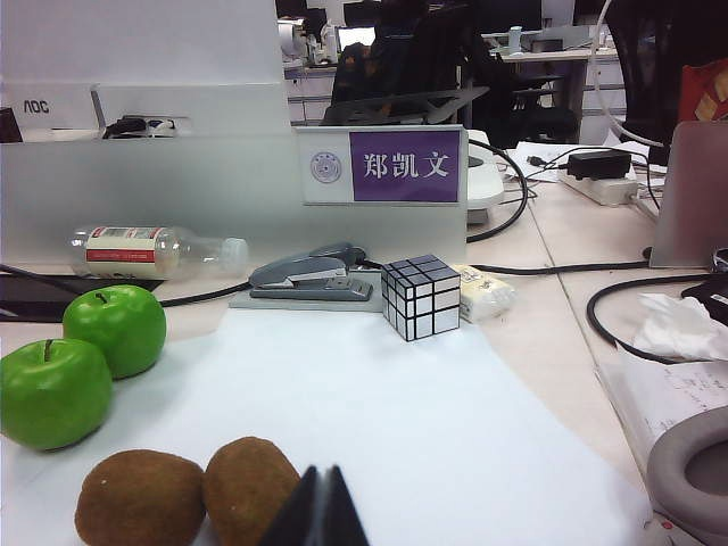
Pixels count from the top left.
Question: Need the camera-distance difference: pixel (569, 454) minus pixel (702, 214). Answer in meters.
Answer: -0.214 meters

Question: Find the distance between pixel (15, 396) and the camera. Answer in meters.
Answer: 0.351 meters

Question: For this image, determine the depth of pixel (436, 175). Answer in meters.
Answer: 0.575 meters

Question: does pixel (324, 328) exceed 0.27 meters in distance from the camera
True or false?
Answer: true

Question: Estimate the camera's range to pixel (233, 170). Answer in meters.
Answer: 0.613 meters

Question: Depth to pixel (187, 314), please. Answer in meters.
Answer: 0.562 meters

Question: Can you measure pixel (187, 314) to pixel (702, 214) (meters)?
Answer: 0.569 meters

